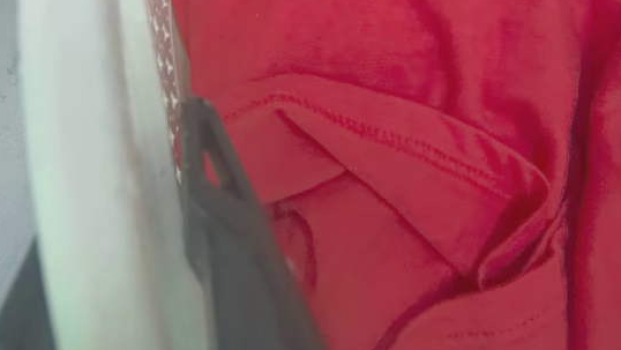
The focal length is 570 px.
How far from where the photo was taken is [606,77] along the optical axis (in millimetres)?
237

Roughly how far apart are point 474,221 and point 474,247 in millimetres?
11

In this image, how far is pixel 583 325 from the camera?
0.808ft

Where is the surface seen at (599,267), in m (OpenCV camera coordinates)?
(0.106, 0.033, 0.249)

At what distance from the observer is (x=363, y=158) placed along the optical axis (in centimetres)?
23.2

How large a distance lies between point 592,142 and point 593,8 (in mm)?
52

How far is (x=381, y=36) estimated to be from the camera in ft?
0.779

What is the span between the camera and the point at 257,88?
231 millimetres

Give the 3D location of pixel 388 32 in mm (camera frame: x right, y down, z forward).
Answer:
(31, -58, 238)

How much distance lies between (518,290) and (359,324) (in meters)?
0.061

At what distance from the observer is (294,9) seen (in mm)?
233

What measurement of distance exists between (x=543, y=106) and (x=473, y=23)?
1.62 inches

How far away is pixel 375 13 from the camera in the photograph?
0.236m

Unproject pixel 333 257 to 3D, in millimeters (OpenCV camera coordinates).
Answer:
(8, 33, 250)

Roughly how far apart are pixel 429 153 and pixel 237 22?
91mm

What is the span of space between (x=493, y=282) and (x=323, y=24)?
120 mm

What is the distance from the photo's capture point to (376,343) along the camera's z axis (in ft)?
0.841

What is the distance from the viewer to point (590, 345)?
245 millimetres
